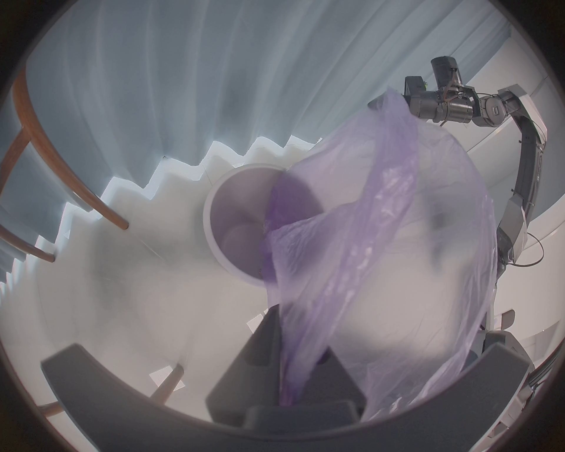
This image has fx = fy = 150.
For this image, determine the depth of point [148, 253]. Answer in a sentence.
The estimated depth of point [148, 253] from the camera is 33.9 cm.
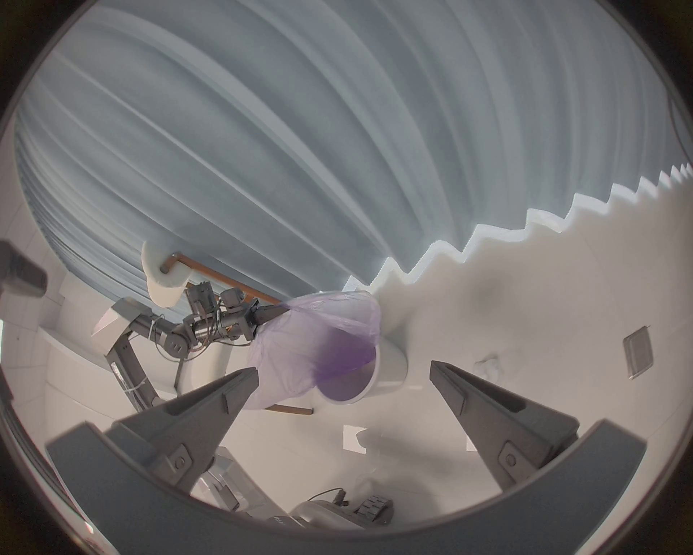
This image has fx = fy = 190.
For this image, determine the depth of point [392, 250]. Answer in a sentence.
The estimated depth of point [392, 250] from the camera is 62.6 cm.
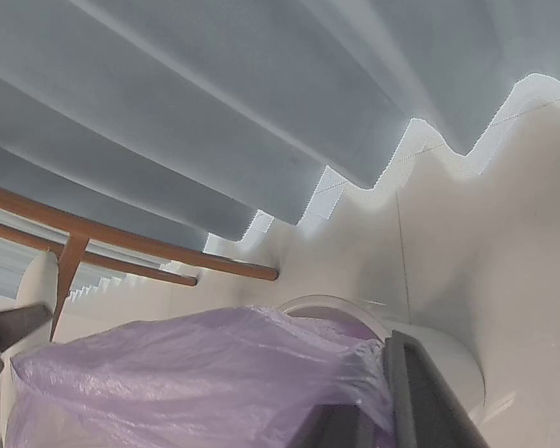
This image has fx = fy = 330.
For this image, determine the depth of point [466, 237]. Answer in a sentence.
The estimated depth of point [466, 237] from the camera is 44.9 cm.
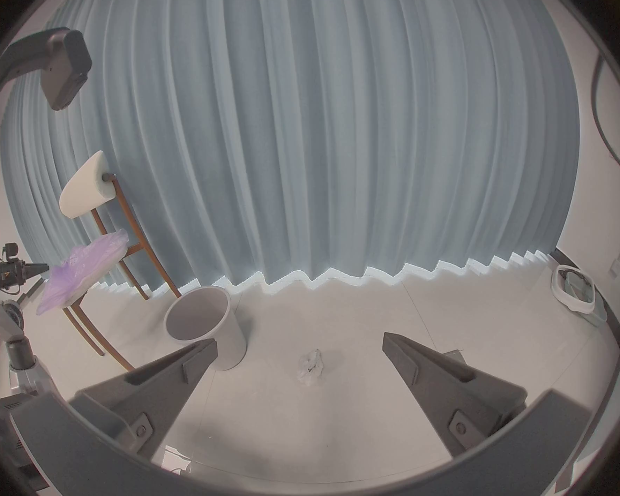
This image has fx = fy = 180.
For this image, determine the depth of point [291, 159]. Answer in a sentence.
The estimated depth of point [291, 159] from the camera is 63.7 cm.
